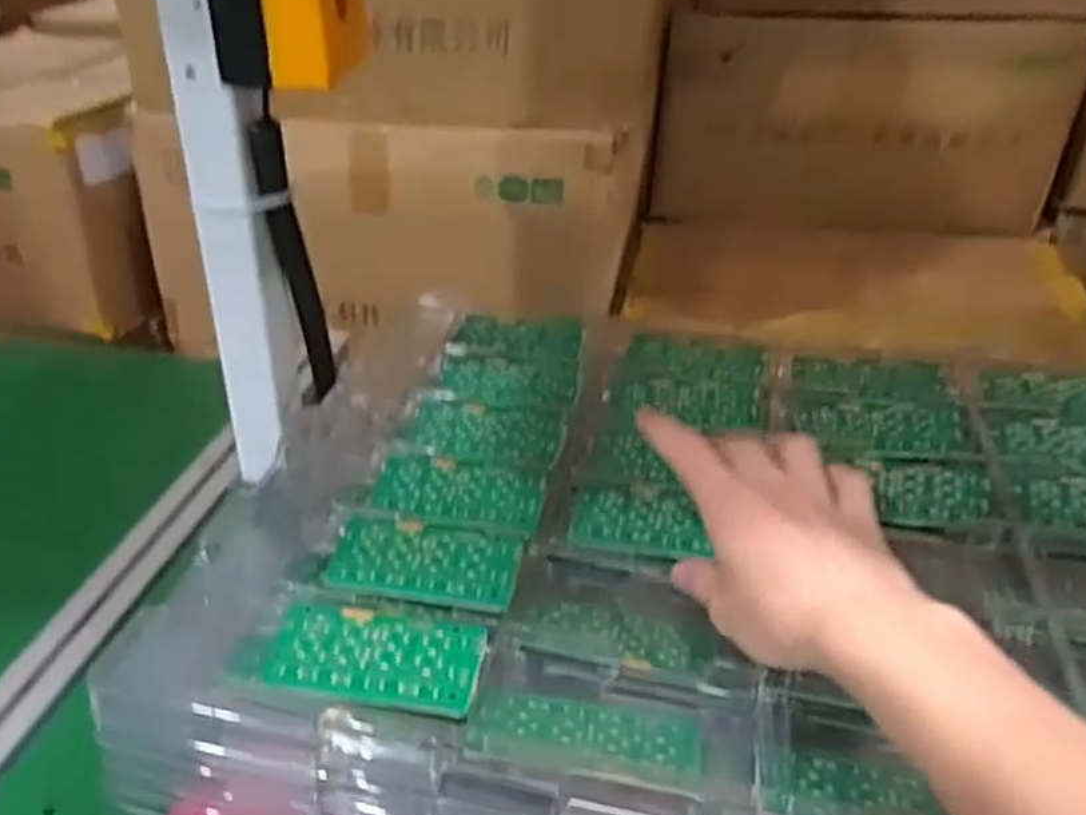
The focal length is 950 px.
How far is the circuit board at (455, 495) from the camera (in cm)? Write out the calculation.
Endpoints: (373, 480), (542, 509)
Physical size ≈ 9.6 cm
Size in pixels = √((542 - 373)² + (509 - 480)²) = 171 px
Distance from the camera = focal length × physical size / size in pixels = 950 × 9.6 / 171 = 53.3 cm
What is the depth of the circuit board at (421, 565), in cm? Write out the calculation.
Endpoints: (331, 551), (518, 577)
Physical size ≈ 9.5 cm
Size in pixels = √((518 - 331)² + (577 - 551)²) = 189 px
Distance from the camera = focal length × physical size / size in pixels = 950 × 9.5 / 189 = 47.8 cm
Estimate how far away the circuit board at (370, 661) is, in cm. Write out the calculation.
Endpoints: (264, 643), (479, 678)
Physical size ≈ 9.8 cm
Size in pixels = √((479 - 264)² + (678 - 643)²) = 218 px
Distance from the camera = focal length × physical size / size in pixels = 950 × 9.8 / 218 = 42.7 cm
